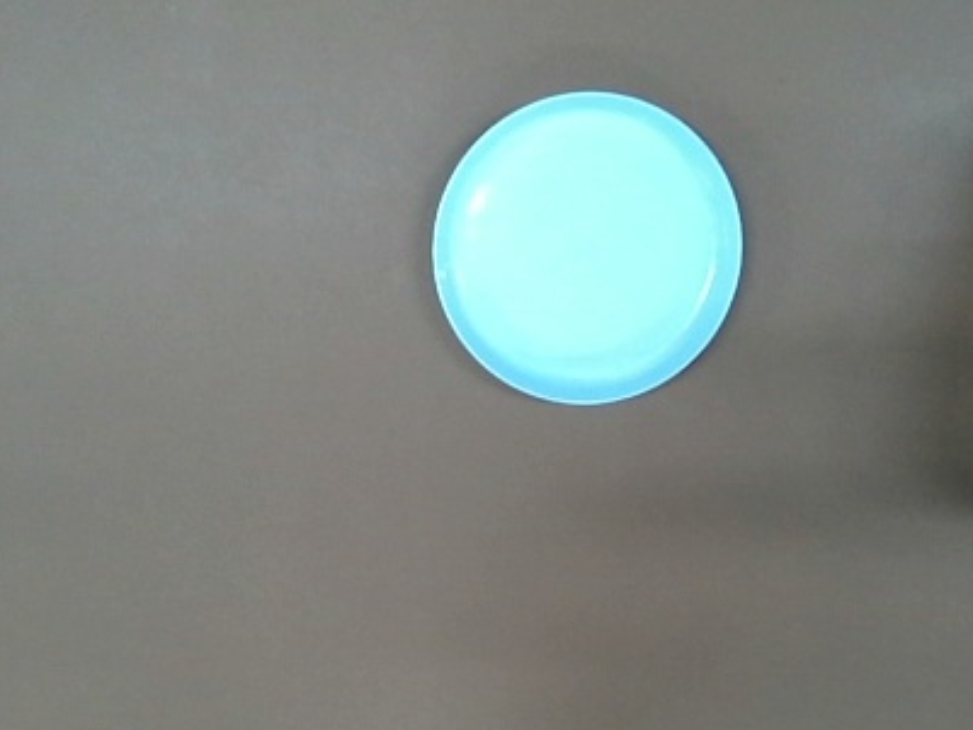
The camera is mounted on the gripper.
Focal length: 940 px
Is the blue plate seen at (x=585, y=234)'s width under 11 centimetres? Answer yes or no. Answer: No
